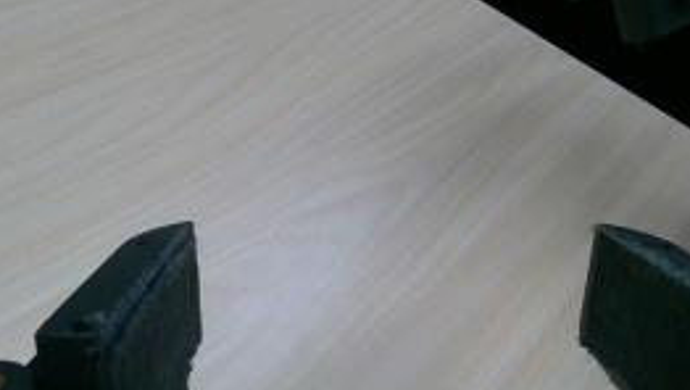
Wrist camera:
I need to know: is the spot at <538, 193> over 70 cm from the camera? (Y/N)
N.
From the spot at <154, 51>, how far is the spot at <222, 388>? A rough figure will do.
22 cm.
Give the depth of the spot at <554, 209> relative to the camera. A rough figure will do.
33 cm.
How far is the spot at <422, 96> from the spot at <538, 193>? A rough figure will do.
10 cm.
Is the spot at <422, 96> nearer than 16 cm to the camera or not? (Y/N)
N.
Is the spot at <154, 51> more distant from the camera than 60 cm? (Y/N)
N.
